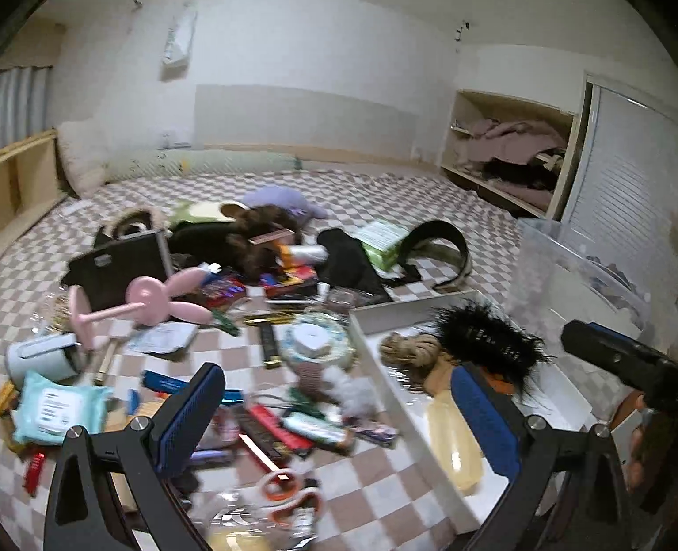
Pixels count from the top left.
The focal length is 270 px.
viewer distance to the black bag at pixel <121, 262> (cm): 32.6
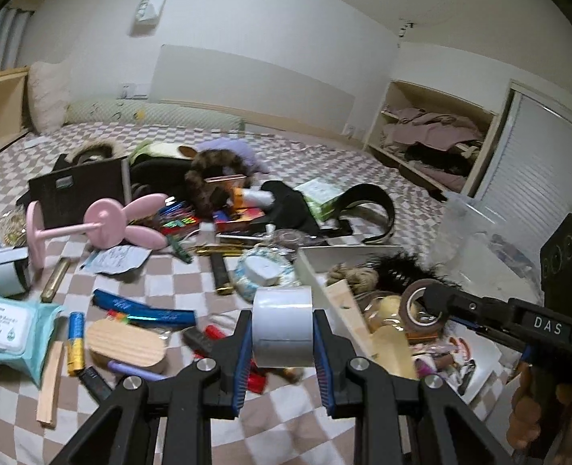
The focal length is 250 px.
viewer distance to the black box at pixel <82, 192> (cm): 29.4
